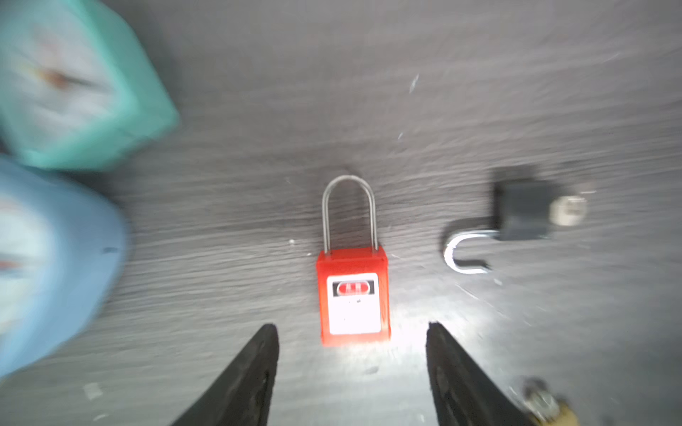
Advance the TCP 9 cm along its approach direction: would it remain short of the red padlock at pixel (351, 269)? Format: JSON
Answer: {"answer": false}
